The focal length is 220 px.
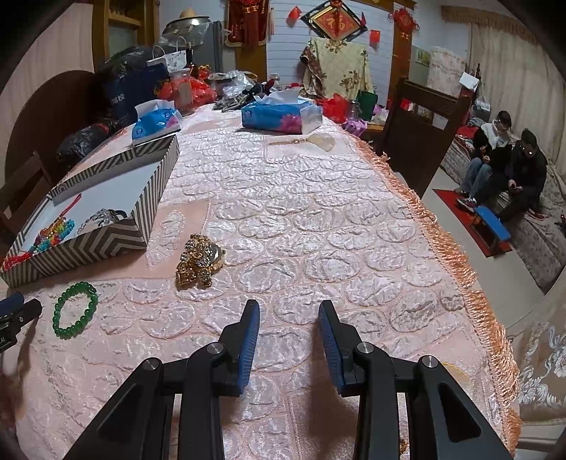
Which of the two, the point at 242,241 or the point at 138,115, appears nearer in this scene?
the point at 242,241

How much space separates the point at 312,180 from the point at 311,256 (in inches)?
4.46

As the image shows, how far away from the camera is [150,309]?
129 mm

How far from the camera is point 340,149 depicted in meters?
0.30

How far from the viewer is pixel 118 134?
0.56 metres

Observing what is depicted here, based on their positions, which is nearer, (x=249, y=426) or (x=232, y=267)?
(x=249, y=426)

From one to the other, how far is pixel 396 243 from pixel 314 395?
13.5cm

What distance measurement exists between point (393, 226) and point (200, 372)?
0.19 metres

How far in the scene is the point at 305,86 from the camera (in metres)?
2.17

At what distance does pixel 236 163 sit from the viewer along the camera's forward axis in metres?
0.27

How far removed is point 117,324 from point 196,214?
4.90 inches

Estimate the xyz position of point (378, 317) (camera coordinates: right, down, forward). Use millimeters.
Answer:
(60, 43, 126)

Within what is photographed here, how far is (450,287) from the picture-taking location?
13.5 centimetres

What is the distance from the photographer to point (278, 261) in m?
0.16

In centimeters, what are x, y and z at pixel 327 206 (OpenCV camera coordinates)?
(4.0, -4.2, 20.1)

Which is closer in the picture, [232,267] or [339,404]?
[339,404]

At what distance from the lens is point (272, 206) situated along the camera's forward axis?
20.3 cm
